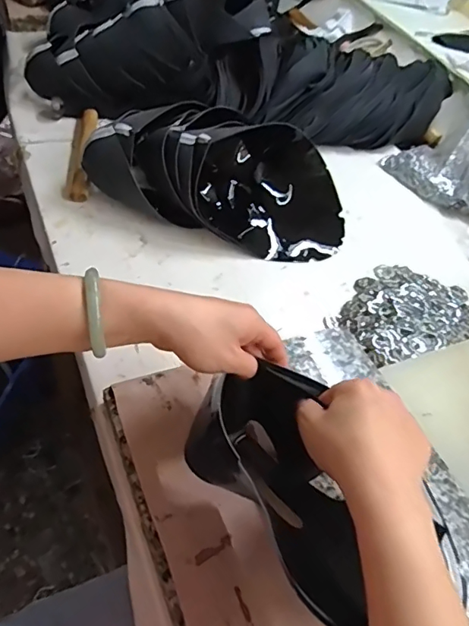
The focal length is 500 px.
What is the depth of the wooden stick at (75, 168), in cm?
76.3
